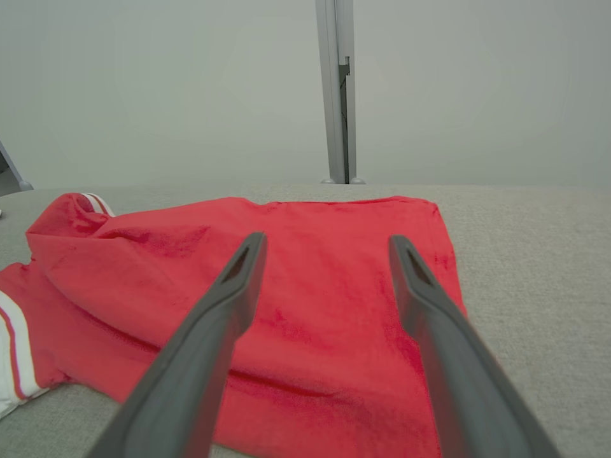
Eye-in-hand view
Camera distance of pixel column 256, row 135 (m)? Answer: 0.734
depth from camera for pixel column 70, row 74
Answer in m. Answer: 0.765
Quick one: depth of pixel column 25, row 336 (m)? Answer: 0.241
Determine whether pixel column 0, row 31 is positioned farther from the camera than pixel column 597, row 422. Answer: Yes.
